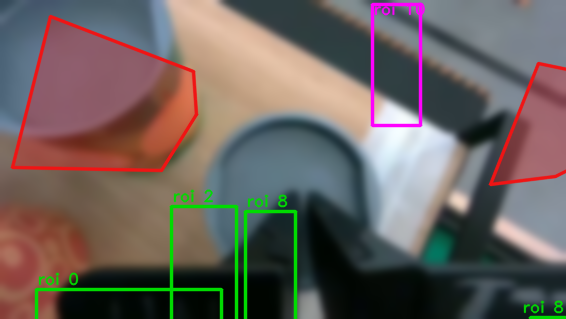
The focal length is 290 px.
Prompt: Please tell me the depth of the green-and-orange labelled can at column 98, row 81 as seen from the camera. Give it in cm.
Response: 9.5 cm

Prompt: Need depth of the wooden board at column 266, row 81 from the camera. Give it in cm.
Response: 15.9 cm

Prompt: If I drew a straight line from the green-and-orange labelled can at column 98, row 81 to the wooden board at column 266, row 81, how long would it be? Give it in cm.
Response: 8.4 cm

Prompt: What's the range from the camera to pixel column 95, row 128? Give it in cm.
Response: 8.6 cm

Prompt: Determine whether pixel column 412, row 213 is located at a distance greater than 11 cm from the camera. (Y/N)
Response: Y

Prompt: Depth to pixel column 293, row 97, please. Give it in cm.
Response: 15.7 cm

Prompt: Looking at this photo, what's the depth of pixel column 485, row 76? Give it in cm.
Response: 127.7 cm

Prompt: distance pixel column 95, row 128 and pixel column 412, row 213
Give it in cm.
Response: 14.1 cm

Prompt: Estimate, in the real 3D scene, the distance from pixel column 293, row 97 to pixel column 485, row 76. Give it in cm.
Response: 147.9 cm

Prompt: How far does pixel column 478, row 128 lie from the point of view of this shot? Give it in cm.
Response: 14.5 cm

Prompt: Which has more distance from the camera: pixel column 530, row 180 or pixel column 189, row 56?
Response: Pixel column 530, row 180

